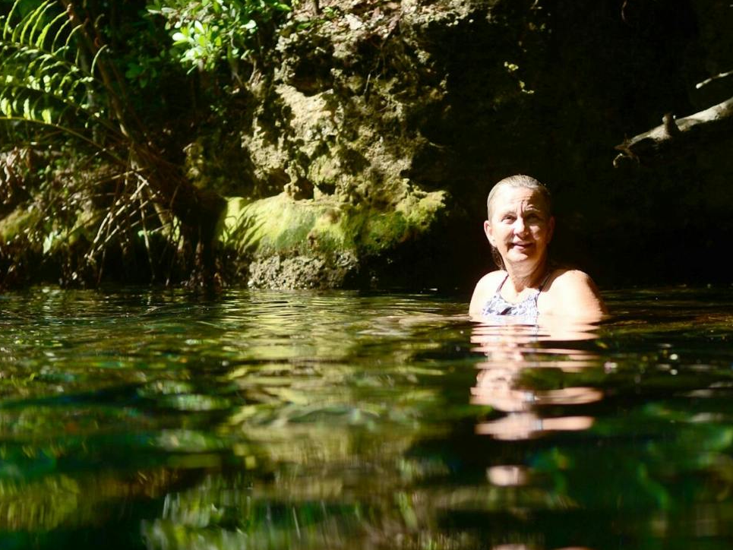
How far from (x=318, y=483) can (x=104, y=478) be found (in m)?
0.36

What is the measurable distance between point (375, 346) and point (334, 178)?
15.5 ft

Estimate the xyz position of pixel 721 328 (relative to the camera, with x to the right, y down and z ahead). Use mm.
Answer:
(1313, 195, 4515)

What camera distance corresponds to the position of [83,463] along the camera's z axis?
2.22m

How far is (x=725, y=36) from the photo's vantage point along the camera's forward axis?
336 inches

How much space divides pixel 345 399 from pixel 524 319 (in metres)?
2.51

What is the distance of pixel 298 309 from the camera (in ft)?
21.2

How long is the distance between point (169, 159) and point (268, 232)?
152cm

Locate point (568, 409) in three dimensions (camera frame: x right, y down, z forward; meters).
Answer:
(0.44, 0.29, 2.68)

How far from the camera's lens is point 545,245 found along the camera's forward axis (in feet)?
19.4

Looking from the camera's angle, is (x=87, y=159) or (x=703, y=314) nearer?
(x=703, y=314)

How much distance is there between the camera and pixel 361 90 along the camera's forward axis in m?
8.84

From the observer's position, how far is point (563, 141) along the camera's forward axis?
8547 mm

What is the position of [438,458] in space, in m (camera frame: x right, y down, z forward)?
(0.13, 0.32, 2.16)

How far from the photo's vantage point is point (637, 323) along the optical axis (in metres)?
4.83

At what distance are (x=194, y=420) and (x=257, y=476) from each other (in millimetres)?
670

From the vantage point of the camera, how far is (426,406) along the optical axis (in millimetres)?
2812

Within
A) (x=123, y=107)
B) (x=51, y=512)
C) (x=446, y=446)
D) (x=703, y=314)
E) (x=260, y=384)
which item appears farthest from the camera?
(x=123, y=107)

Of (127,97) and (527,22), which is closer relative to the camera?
(527,22)

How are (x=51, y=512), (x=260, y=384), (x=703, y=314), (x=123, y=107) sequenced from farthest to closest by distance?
(x=123, y=107) → (x=703, y=314) → (x=260, y=384) → (x=51, y=512)

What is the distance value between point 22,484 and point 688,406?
4.57 ft

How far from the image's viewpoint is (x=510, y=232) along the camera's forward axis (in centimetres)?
583

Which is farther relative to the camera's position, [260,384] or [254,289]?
[254,289]
